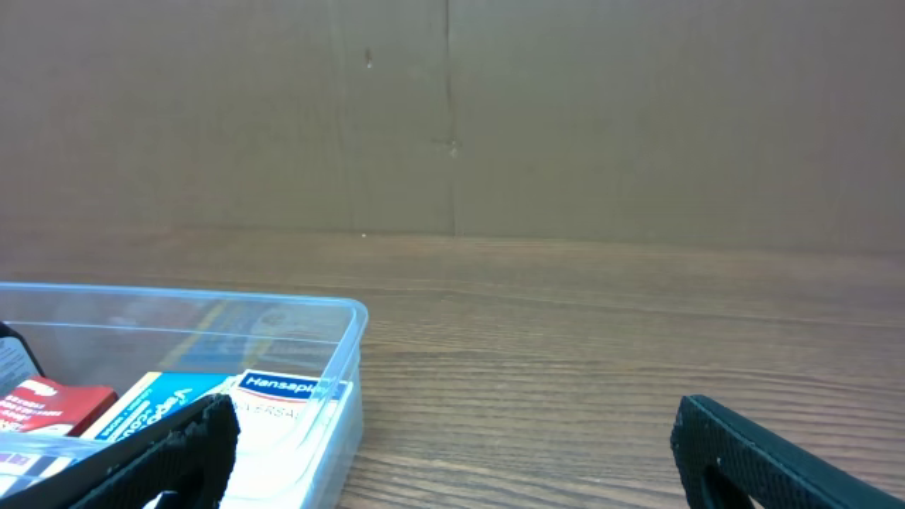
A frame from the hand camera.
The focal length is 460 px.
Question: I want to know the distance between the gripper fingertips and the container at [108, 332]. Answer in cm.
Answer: 36.8 cm, roughly.

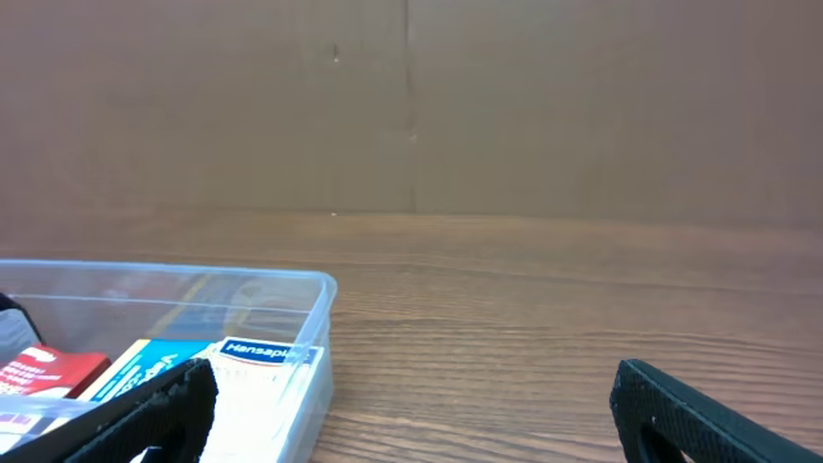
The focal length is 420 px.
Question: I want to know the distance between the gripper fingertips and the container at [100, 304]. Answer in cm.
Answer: 36.8 cm, roughly.

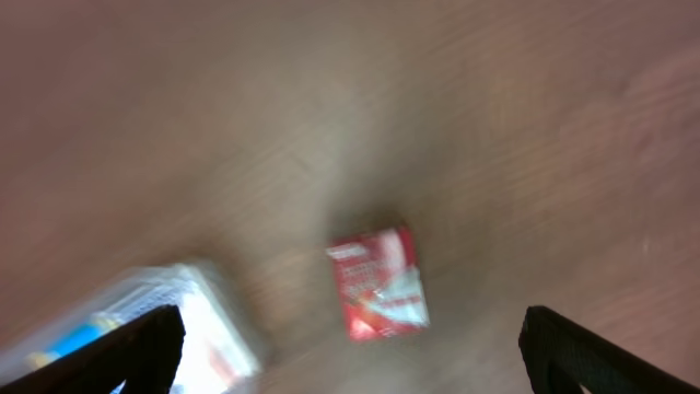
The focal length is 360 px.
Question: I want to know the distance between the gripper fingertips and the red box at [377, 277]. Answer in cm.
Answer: 22.4 cm, roughly.

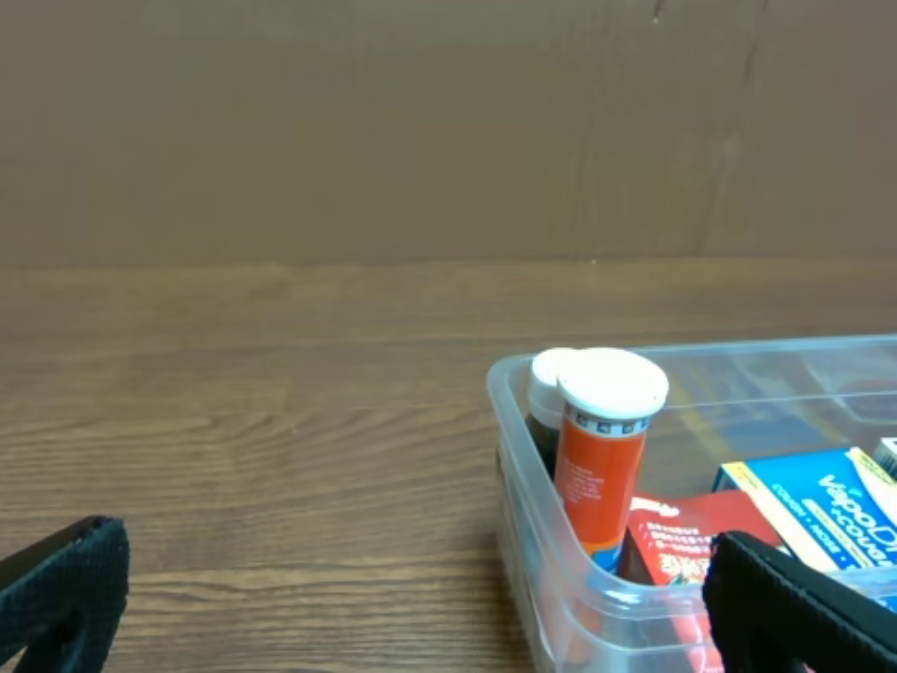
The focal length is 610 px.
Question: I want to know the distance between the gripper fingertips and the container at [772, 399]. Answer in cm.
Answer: 27.6 cm, roughly.

